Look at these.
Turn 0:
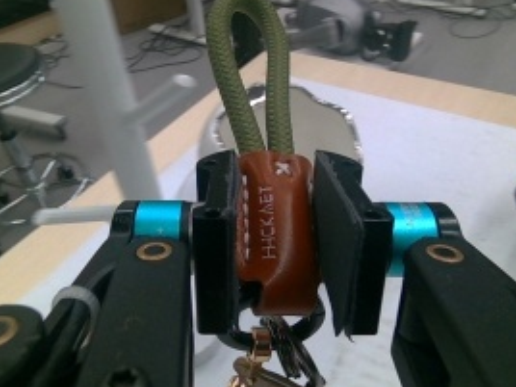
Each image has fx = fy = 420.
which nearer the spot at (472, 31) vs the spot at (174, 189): The spot at (174, 189)
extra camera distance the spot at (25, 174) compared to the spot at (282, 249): 1.07 metres
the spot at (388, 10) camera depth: 2.75 metres
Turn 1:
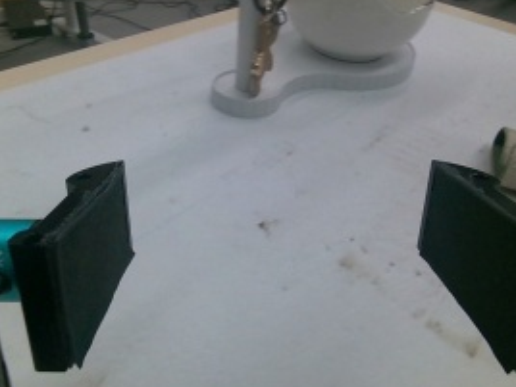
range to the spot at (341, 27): 0.36 metres
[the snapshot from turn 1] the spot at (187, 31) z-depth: 0.46 metres
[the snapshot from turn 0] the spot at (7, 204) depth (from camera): 1.24 metres
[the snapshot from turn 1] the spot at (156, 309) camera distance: 0.19 metres
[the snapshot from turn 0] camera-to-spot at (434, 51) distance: 2.28 metres
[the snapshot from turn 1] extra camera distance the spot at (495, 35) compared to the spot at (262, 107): 0.22 metres
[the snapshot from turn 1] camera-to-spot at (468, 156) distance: 0.32 metres
